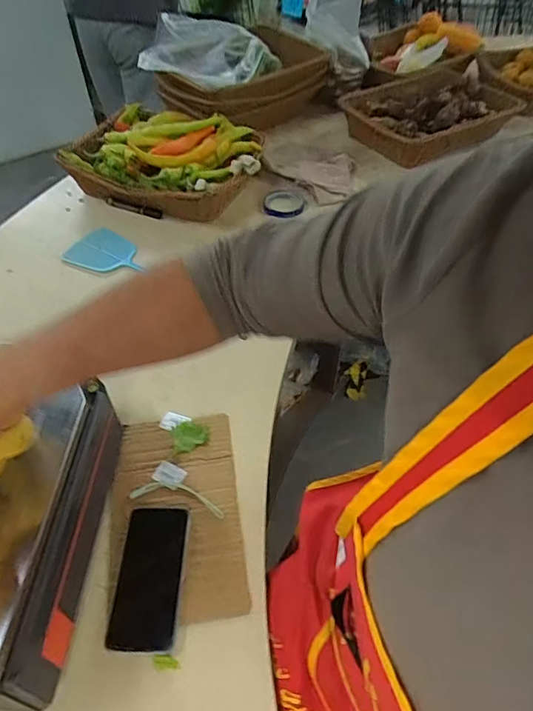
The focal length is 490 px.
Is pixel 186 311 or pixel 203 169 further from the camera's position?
pixel 203 169

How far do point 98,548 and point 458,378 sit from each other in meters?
0.537

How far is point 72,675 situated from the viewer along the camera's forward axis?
1.670ft

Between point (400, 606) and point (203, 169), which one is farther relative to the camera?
point (203, 169)

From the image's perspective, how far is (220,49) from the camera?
125.6 centimetres

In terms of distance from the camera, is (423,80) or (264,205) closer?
(264,205)

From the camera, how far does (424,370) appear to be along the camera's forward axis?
228 millimetres

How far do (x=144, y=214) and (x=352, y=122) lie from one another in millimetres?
532

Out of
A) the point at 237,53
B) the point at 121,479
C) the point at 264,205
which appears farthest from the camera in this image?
the point at 237,53

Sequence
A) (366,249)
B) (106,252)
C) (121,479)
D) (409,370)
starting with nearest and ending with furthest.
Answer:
(409,370) < (366,249) < (121,479) < (106,252)

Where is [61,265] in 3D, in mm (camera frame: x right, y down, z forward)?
(-394, -173, 934)

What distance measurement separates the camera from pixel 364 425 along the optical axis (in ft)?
5.027

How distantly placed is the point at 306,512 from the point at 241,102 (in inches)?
39.90

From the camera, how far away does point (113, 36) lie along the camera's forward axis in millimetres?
1870

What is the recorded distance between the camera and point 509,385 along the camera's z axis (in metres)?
0.199

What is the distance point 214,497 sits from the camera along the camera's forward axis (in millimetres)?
634

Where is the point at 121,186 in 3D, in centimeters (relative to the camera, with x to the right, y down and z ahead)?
(-29.8, -34.7, 99.9)

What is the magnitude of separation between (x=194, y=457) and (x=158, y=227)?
0.565 meters

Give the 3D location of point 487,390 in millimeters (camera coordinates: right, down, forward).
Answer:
(94, 15, 206)

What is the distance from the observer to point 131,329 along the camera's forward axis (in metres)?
0.383

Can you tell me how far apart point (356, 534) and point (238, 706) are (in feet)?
1.139

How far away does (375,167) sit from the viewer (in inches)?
48.05

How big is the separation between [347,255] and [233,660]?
1.515 ft
